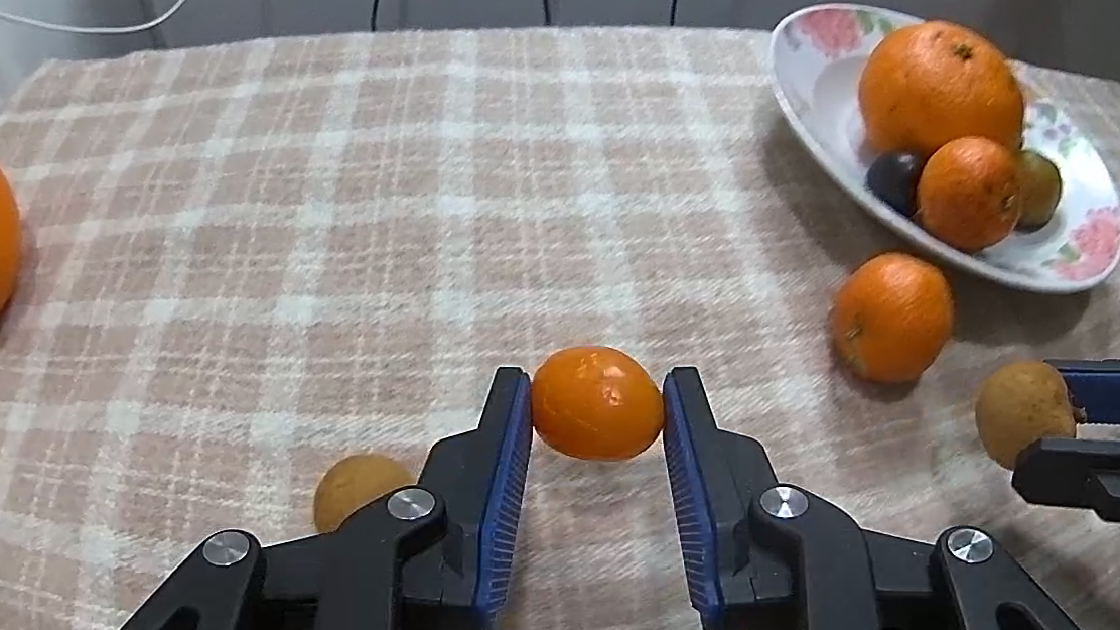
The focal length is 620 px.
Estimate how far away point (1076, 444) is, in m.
0.104
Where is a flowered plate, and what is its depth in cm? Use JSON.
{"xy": [819, 49], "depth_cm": 25.8}
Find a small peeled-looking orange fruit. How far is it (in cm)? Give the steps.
Position in the image: (595, 404)
Opposite edges: (597, 346), (597, 460)
Apparent span = 460 - 346 = 114 px
Actual span: about 2.3 cm
Depth = focal length * actual span / apparent span = 620 * 2.3 / 114 = 12.5 cm
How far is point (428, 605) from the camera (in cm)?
6.4
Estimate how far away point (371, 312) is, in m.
0.170
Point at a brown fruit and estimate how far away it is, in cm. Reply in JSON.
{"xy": [1020, 404], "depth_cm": 11.8}
